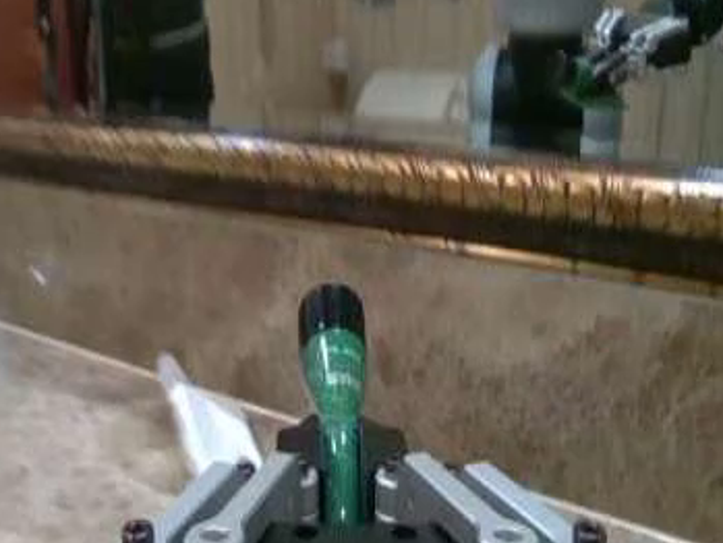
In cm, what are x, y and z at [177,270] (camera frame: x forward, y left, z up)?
(57.5, 16.1, 0.1)

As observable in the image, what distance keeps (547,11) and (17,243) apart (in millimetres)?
933

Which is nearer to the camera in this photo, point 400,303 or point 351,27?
point 400,303

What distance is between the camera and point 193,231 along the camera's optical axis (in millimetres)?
556

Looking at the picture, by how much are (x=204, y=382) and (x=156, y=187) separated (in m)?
0.136

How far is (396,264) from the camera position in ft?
1.585

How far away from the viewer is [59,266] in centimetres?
63.9

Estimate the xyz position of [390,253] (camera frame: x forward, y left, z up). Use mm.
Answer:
(484, -19, 10)

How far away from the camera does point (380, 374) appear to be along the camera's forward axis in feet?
1.678

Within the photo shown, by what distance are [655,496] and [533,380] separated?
0.090 metres

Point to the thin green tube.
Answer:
[330, 394]

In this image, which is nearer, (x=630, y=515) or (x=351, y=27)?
(x=630, y=515)

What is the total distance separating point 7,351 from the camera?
2.169 ft

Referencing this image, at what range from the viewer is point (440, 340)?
0.484 meters

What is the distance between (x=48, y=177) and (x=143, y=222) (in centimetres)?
11.9

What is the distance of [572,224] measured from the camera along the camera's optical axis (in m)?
0.418

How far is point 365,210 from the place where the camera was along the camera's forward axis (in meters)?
0.478
